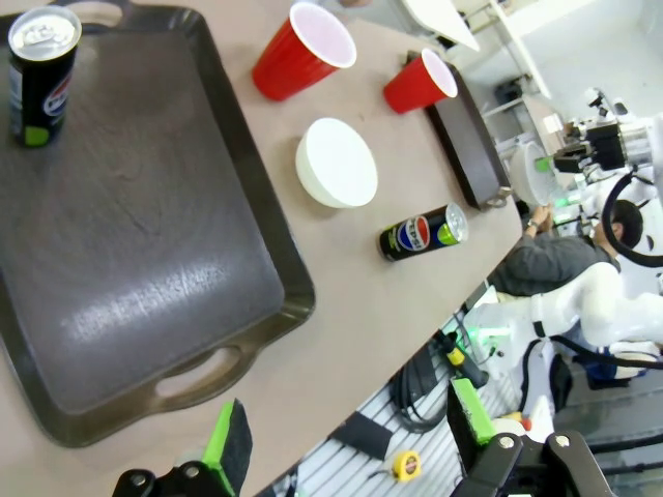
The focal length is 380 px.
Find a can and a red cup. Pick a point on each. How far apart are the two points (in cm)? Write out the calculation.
Can: pixel (433, 230), depth ~ 43.8 cm
Red cup: pixel (312, 46), depth ~ 36.6 cm
Difference in the image plane ~ 24.5 cm
Depth difference = 43.8 - 36.6 = 7.2 cm
Distance = sqrt(difference in the image plane**2 + depth difference**2) = sqrt(24.5**2 + 7.2**2) = 25.5 cm
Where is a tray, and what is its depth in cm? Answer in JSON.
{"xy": [150, 258], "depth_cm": 30.1}
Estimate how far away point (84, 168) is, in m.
0.27
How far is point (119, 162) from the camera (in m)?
0.29
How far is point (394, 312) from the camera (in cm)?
48.8
